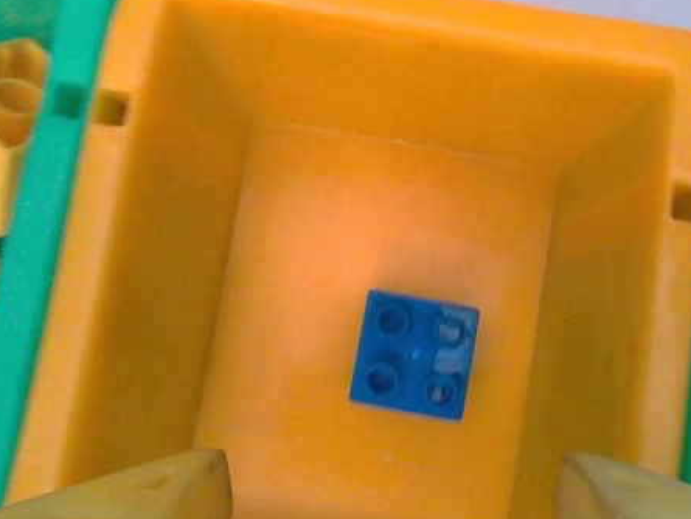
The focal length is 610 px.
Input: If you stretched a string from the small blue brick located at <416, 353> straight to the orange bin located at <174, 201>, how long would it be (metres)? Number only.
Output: 0.073
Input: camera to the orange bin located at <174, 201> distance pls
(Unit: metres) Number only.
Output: 0.142
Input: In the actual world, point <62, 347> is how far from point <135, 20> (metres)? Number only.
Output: 0.063
